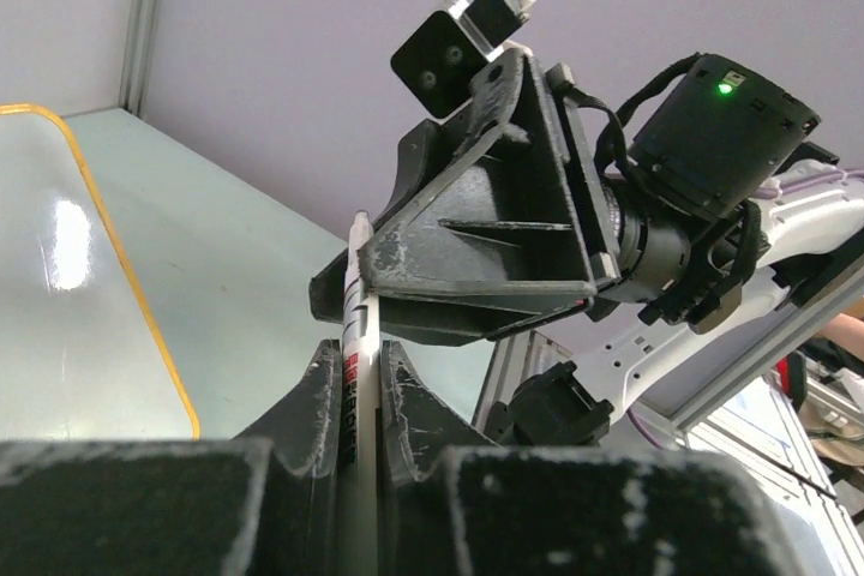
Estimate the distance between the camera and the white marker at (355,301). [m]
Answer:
0.14 meters
